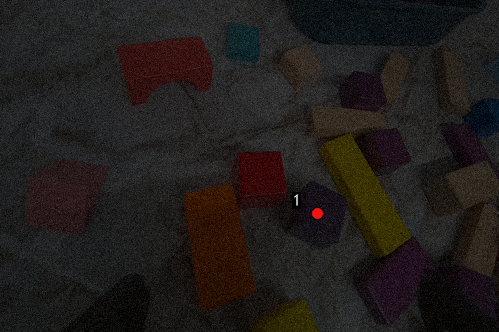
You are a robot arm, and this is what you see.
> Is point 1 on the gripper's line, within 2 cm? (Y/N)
N
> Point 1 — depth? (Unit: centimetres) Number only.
18.1
